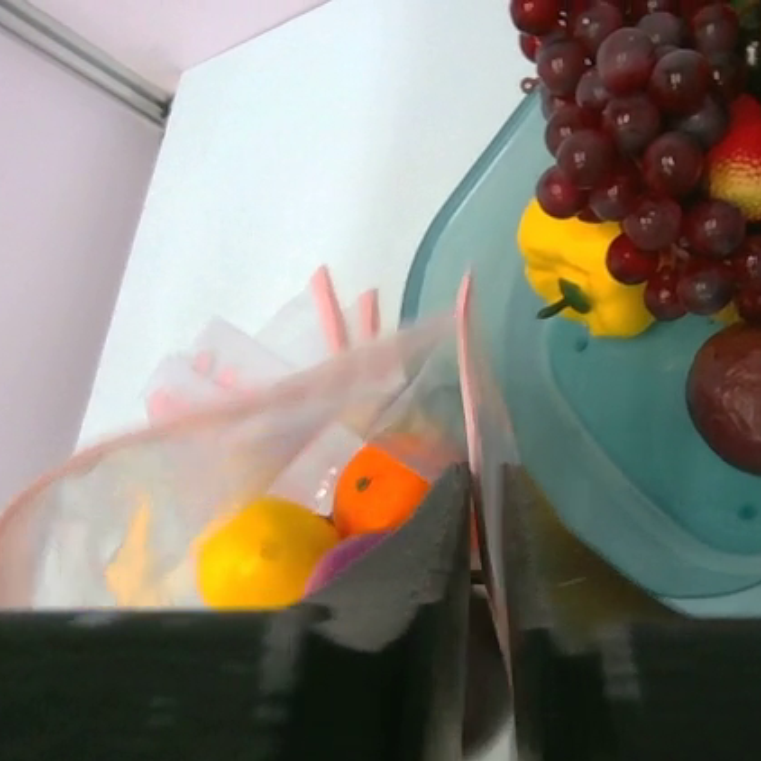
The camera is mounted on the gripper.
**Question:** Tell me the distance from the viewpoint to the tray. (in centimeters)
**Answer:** 31.9 cm

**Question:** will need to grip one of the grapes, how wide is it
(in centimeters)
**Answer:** 2.0 cm

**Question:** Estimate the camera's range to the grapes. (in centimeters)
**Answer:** 24.7 cm

